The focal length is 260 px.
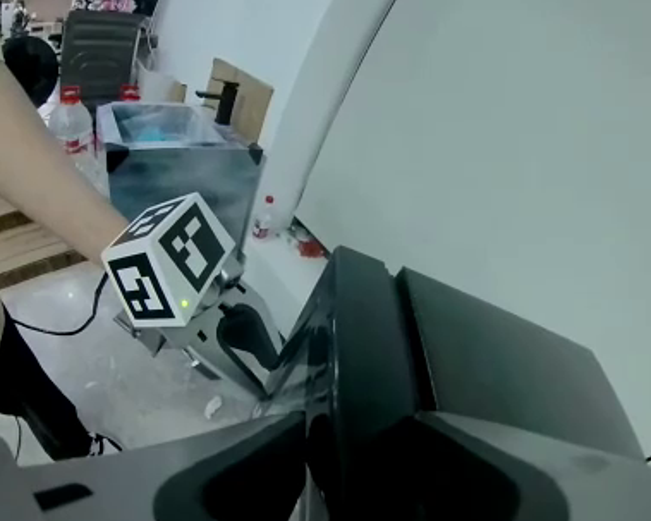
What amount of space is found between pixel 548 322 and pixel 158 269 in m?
0.894

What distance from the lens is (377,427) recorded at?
93 millimetres

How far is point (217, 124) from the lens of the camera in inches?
38.27

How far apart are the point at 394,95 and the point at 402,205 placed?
0.379 meters

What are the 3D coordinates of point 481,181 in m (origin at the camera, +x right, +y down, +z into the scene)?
(0.446, -0.240, 0.666)

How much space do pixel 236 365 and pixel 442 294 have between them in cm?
19.4

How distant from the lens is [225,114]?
37.79 inches

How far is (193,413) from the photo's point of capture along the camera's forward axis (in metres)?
0.838

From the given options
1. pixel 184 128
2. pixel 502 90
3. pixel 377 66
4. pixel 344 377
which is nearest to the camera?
pixel 344 377

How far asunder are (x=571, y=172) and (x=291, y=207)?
1080 millimetres

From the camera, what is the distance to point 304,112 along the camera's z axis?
0.906 meters

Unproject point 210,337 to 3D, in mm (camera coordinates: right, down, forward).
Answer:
(-106, 68, 224)

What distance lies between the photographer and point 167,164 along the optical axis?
717mm

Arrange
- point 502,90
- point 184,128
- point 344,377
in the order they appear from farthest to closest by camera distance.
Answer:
point 184,128 > point 502,90 > point 344,377

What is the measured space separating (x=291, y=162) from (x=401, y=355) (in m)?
1.039

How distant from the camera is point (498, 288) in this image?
2.254 feet

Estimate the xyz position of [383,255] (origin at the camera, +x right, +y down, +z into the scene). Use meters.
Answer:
(0.220, -0.022, 0.966)

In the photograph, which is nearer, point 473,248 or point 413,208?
point 473,248

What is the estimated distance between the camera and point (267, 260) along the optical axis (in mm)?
1178

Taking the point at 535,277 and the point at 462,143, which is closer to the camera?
the point at 535,277

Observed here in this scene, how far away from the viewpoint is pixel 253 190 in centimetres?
103.2

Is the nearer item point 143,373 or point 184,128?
point 143,373

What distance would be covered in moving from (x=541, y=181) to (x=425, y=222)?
14.80 inches
